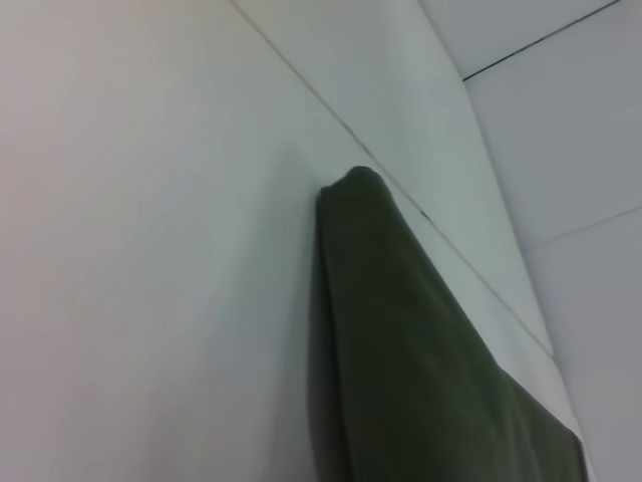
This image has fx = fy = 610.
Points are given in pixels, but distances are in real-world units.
Quick check: how far is the spot at pixel column 226, row 37 from the spot at pixel column 416, row 147?
=> ~33cm
Compute the depth of the spot at pixel column 543, row 58 in camera coordinates.
=> ~110cm
Would you say the spot at pixel column 176, row 300 lies more than 40cm from where the camera is?
=> No
What's the 3D distance the spot at pixel column 176, row 300 to the spot at pixel column 68, row 258?
=> ~4cm
Who's closer to the camera, the spot at pixel column 418, row 39 or the spot at pixel column 226, row 37?
=> The spot at pixel column 226, row 37
What is the distance between the camera and the spot at pixel column 250, row 276?
=> ~25cm
